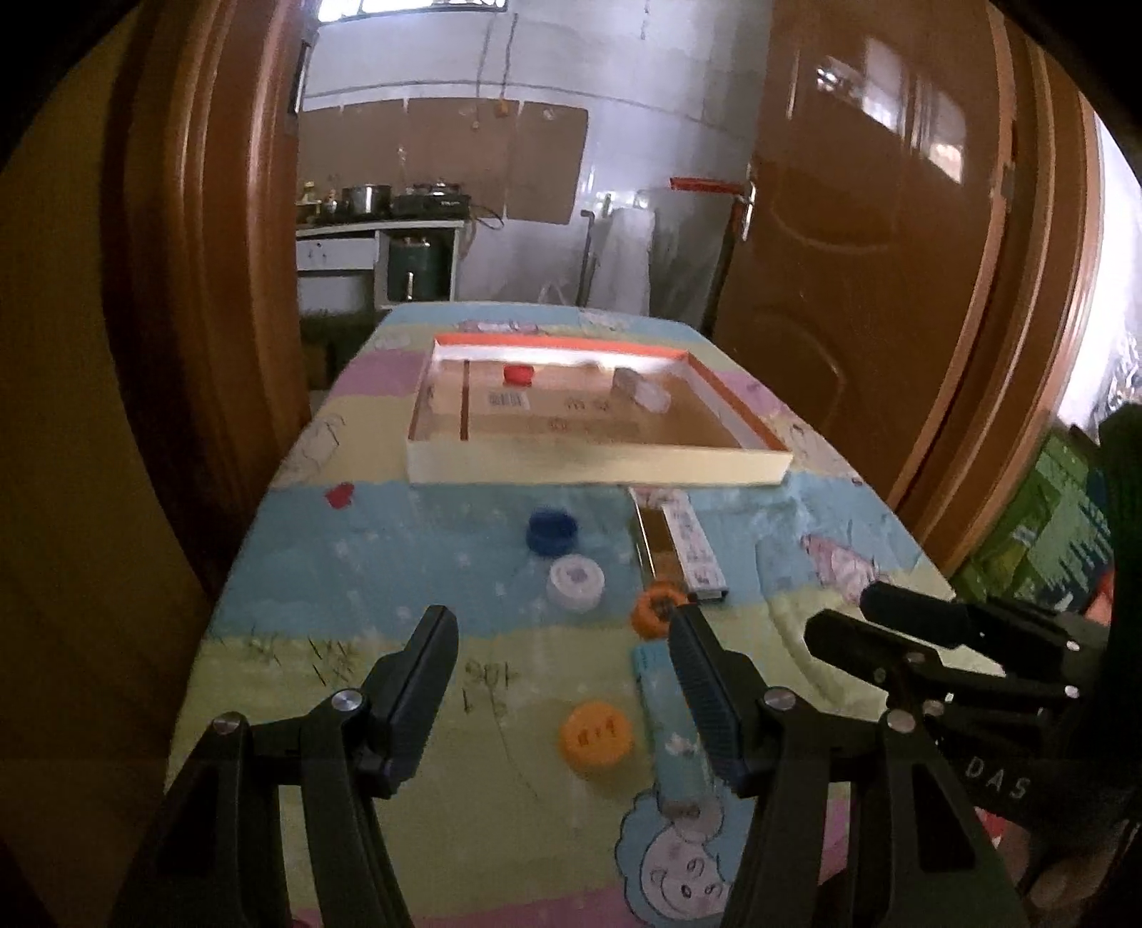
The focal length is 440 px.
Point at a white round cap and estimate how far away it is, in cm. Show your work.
Position in the image: (577, 581)
Edges: (549, 574), (602, 592)
Apparent size = sqrt((602 - 549)^2 + (592 - 574)^2) = 56 px
Real size: about 2.9 cm
Distance = focal length * real size / apparent size = 440 * 2.9 / 56 = 22.8 cm
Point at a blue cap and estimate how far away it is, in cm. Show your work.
Position in the image: (553, 530)
Edges: (527, 529), (576, 537)
Apparent size = sqrt((576 - 527)^2 + (537 - 529)^2) = 50 px
Real size: about 2.9 cm
Distance = focal length * real size / apparent size = 440 * 2.9 / 50 = 25.5 cm
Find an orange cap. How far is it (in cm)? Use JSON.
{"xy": [597, 736], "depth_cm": 15.6}
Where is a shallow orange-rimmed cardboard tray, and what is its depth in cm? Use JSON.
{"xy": [569, 427], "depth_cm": 36.0}
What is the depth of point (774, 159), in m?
0.786
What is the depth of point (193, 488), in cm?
18.2
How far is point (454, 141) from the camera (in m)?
1.512
